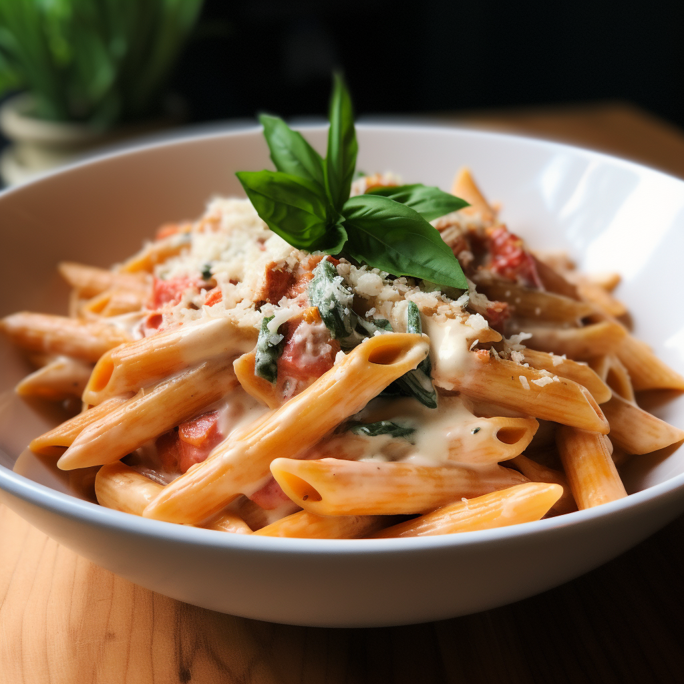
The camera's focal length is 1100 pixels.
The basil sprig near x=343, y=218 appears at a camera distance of 238 mm.
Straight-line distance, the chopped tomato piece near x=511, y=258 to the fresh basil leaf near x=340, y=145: 51 mm.
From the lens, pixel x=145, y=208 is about 320 mm away.
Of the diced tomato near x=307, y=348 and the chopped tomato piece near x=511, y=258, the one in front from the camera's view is the diced tomato.
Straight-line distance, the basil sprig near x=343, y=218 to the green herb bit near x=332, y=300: 23 mm.
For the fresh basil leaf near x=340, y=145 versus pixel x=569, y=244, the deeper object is pixel x=569, y=244.
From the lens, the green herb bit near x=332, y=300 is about 224 mm away.
